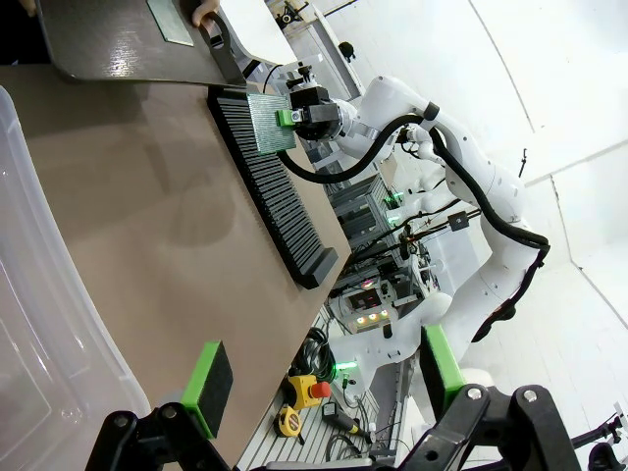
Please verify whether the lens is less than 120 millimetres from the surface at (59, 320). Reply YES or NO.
NO
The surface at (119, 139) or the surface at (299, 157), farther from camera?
The surface at (299, 157)
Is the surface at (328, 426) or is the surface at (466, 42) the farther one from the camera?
The surface at (466, 42)
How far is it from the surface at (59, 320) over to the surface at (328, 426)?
Approx. 816 millimetres
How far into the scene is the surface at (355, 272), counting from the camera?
Approx. 2896 millimetres
